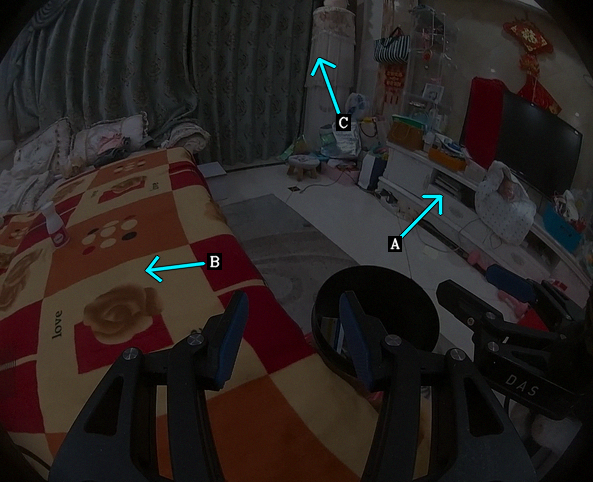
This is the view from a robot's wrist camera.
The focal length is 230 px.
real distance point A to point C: 1.65 metres
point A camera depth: 1.32 metres
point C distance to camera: 1.66 metres
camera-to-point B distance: 0.31 metres
